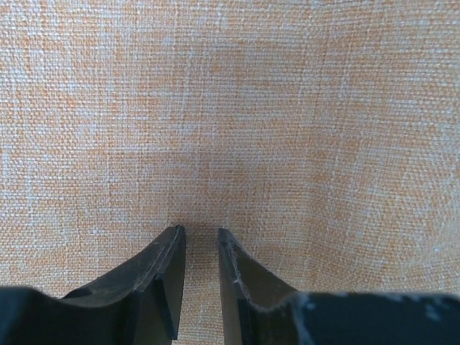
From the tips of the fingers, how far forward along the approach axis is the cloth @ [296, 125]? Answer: 1.0 inches along the approach axis.
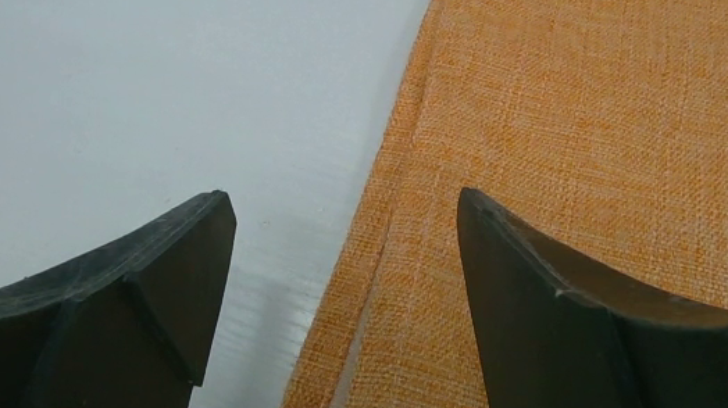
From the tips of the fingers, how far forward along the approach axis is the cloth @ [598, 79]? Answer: 3.0 inches along the approach axis.
